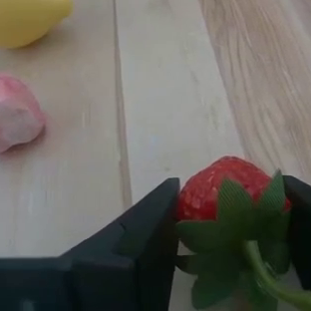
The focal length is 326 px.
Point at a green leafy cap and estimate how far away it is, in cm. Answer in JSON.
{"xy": [243, 226], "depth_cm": 8.2}
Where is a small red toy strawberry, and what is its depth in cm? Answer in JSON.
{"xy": [222, 189], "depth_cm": 8.2}
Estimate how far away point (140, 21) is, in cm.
16.4
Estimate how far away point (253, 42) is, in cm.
14.8
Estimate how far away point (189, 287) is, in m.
0.100
